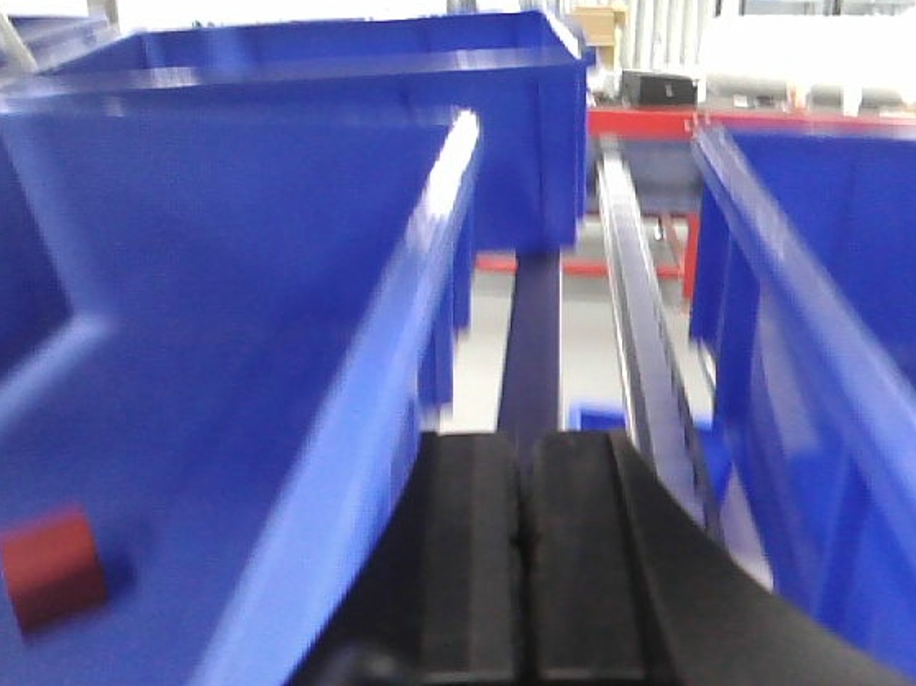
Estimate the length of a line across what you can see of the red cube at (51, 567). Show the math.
True size ≈ 4.5 cm
Edge pixels: (37, 523), (68, 618)
Size in the image = √((68 - 37)² + (618 - 523)²) = 100 px
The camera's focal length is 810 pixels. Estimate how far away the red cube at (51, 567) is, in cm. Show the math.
Distance = focal length · true size / size in the image = 810 · 4.5 / 100 = 36.5 cm
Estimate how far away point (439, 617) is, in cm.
7.5
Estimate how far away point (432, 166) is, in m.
0.559
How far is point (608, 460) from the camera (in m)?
0.103
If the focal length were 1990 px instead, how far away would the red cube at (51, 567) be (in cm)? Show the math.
Distance = focal length · true size / size in the image = 1990 · 4.5 / 100 = 89.5 cm
